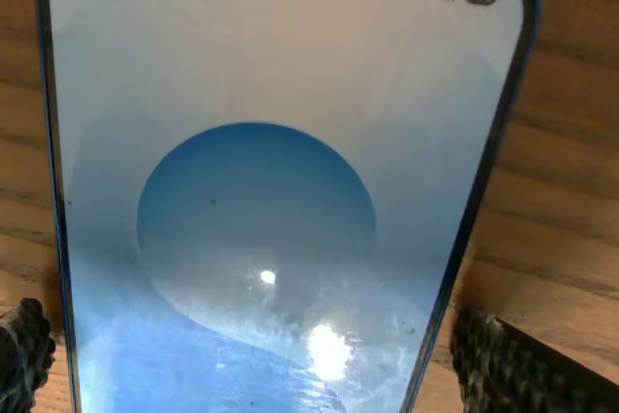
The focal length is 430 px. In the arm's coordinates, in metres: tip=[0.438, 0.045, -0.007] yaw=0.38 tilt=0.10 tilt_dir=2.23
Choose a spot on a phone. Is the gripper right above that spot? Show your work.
Phone: pixel (284, 77)
Going straight down, the gripper lands at: (252, 337)
Error right in the image ≈ 0.004 m
Error up in the image ≈ 0.056 m
Image right, in the arm's axes = (cos(yaw), sin(yaw)) = (cos(0.38), sin(0.38)) = (0.929, 0.371)
Image up, in the arm's axes = (-sin(yaw), cos(yaw)) = (-0.371, 0.929)
Move = error right × image right + error up × image up = 0.004 × (0.929, 0.371) + 0.056 × (-0.371, 0.929) = (-0.017, 0.054) m
Target = tip + move = (0.438, 0.045) + (-0.017, 0.054) = (0.421, 0.099) m
Distance to move = √((-0.017)² + 0.054²) = 0.057 m
Lined up (within 0.02 m)? 0.057 ≥ 0.02, so no
